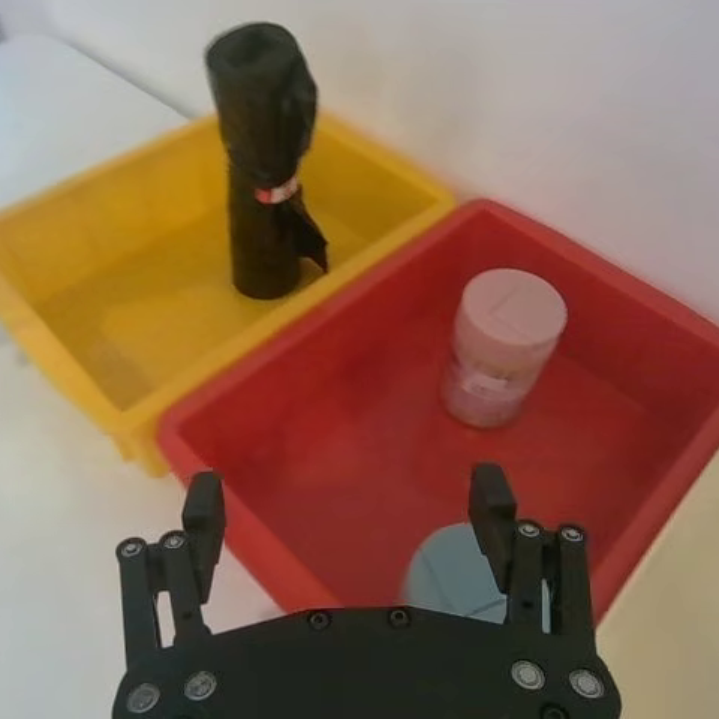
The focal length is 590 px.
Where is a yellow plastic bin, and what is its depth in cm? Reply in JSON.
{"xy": [128, 322], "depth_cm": 37.6}
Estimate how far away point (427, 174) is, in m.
0.39
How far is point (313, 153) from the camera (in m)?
0.41
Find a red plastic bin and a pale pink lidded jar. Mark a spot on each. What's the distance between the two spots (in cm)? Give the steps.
Red plastic bin: pixel (336, 448), depth ≈ 32.4 cm
Pale pink lidded jar: pixel (501, 352), depth ≈ 27.6 cm
Gap in the image plane ≈ 9.2 cm
Depth gap = 32.4 - 27.6 = 4.8 cm
Total distance = √(gap in the image plane² + depth gap²) = √(9.2² + 4.8²) = 10.4 cm
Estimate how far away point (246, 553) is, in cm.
22.4
